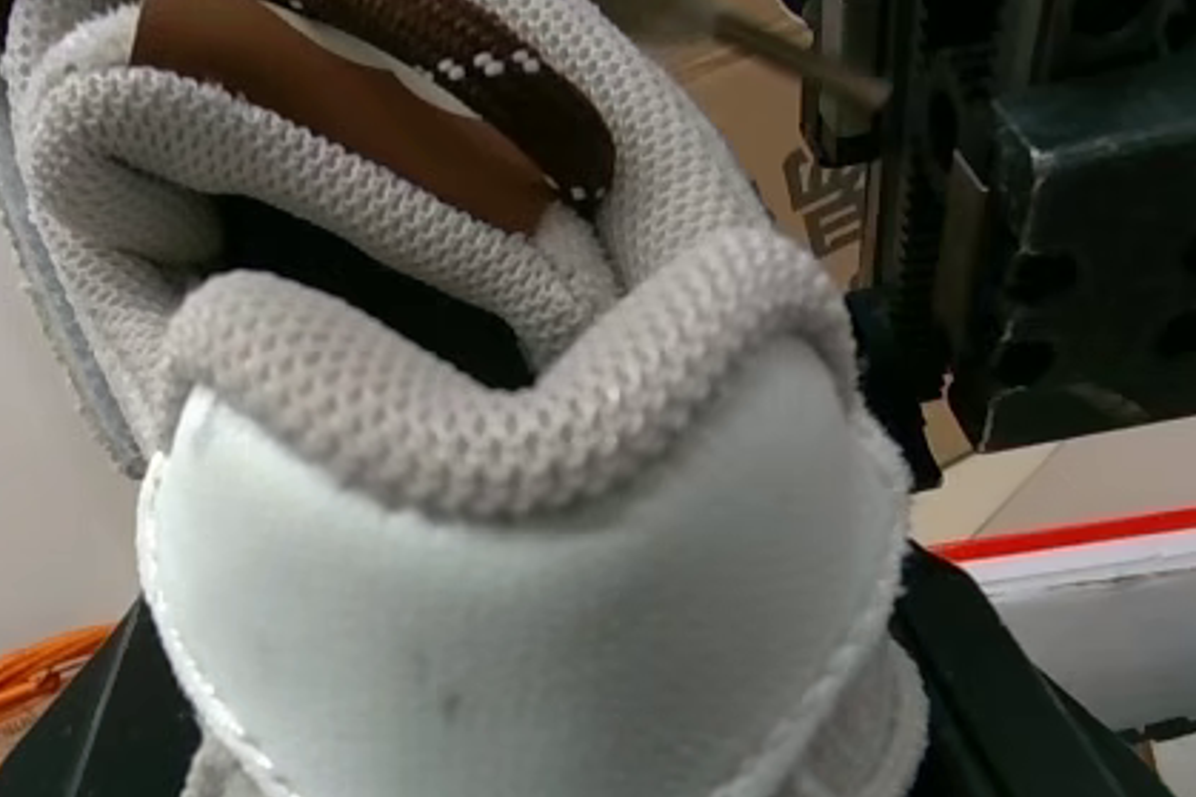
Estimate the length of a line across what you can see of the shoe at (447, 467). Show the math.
Physical size ≈ 4.2 cm
Edges: (140, 569), (850, 334)
Size in pixels = √((850 − 140)² + (569 − 334)²) = 748 px
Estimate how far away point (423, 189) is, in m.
0.067
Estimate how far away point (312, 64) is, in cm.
6.6
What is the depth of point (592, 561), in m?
0.054
